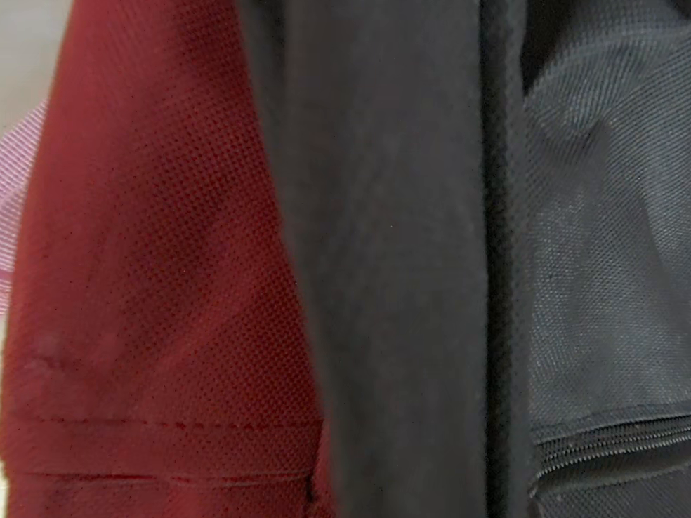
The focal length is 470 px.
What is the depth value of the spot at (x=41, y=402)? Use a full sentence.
Seen from the camera, the spot at (x=41, y=402) lies at a depth of 95 millimeters.
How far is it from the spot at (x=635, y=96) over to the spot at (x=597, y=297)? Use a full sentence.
The distance from the spot at (x=635, y=96) to the spot at (x=597, y=297) is 45 millimeters.
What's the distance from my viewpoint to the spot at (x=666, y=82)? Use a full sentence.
From where the picture was taken, the spot at (x=666, y=82) is about 98 millimeters away.
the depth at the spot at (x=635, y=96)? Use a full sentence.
The range from the camera to the spot at (x=635, y=96) is 97 millimeters.
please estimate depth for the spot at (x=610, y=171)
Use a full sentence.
The range from the camera to the spot at (x=610, y=171) is 100 millimeters.
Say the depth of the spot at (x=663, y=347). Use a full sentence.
The estimated depth of the spot at (x=663, y=347) from the camera is 107 millimeters.
